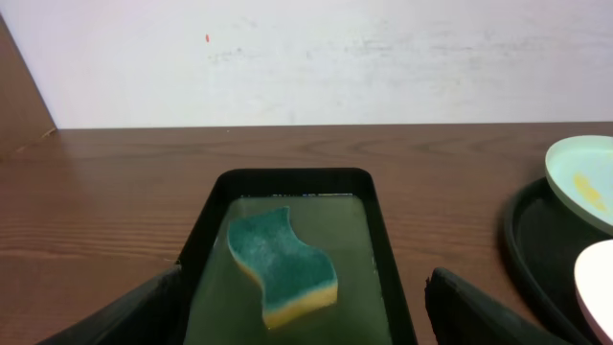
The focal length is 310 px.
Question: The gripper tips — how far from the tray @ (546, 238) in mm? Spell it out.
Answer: Three hundred forty-one millimetres.

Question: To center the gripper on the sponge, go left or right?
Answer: Left.

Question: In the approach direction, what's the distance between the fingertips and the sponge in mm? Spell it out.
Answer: One hundred thirty-six millimetres.

